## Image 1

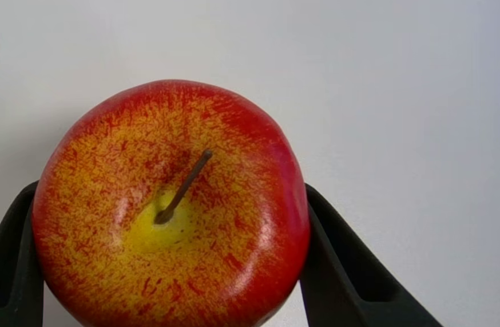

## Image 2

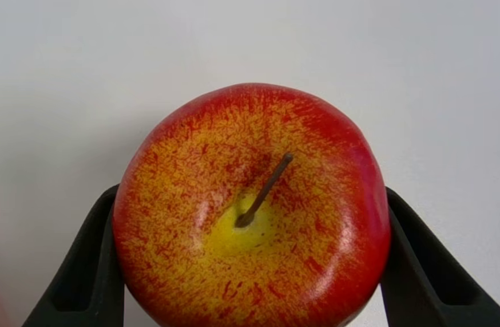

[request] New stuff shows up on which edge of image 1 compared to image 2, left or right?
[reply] Right
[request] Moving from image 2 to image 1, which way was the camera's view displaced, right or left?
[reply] Right
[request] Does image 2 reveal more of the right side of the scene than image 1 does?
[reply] No
